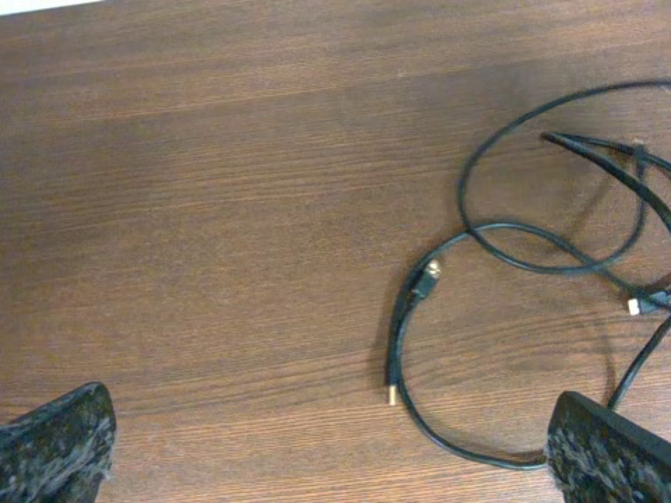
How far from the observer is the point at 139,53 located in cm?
45.6

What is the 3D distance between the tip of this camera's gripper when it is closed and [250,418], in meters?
0.28

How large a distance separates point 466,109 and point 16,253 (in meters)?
0.42

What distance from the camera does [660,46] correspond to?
0.41 metres

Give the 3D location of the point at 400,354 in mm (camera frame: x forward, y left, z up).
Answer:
(350, -50, -79)

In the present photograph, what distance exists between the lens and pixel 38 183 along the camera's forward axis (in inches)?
16.52

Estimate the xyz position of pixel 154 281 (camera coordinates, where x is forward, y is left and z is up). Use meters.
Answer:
(0.384, 0.152, -0.025)

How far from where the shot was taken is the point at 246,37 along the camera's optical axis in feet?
1.48

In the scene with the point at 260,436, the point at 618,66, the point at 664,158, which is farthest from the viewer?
the point at 618,66

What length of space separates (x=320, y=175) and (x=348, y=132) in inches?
1.94

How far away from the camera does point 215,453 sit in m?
0.34

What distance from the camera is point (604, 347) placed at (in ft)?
1.12

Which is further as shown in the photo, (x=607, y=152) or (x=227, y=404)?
(x=607, y=152)

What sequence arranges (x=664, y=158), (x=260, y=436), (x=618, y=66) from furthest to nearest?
(x=618, y=66)
(x=664, y=158)
(x=260, y=436)

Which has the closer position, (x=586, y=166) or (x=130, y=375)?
(x=130, y=375)

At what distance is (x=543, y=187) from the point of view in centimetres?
38.4

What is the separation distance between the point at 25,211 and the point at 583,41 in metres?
0.54

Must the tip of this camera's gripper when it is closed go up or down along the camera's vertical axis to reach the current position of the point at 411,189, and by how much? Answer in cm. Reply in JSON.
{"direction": "up", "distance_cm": 8.7}

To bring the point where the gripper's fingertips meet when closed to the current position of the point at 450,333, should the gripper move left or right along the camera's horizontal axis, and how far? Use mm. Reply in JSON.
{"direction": "right", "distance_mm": 90}

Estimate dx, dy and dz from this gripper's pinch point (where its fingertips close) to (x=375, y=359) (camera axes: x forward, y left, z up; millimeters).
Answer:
(257, -31, -50)

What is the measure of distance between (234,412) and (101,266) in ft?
0.56

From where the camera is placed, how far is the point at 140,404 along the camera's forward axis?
355 mm

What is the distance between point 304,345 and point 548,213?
0.755 ft

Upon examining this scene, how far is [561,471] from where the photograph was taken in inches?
3.61

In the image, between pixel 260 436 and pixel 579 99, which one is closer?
pixel 260 436

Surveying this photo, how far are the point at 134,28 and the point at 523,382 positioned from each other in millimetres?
495

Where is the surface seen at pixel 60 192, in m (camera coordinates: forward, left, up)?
(0.415, 0.251, 0.054)
